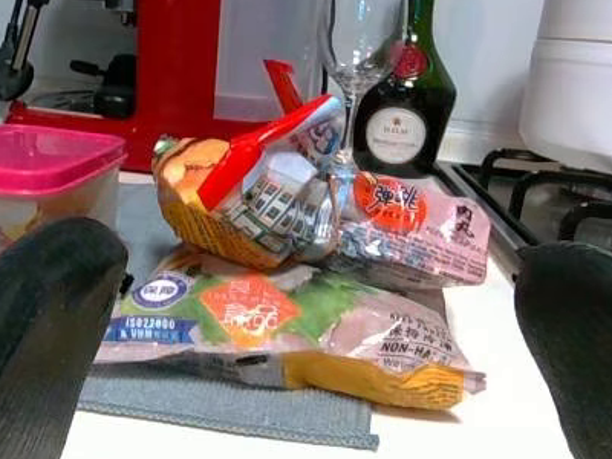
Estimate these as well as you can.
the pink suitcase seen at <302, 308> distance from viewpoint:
No pink suitcase visible
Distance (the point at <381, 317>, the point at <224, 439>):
6 centimeters
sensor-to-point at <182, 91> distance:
49 centimeters
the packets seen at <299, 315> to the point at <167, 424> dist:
5 centimeters
